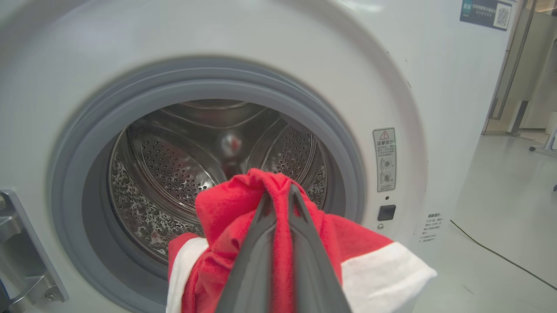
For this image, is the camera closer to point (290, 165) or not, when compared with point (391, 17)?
no
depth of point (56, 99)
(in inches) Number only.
6.0
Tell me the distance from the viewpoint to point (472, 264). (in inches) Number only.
28.8
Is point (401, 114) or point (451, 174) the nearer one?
point (401, 114)
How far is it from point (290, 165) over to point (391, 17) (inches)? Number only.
16.0
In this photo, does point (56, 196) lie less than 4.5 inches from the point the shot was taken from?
no
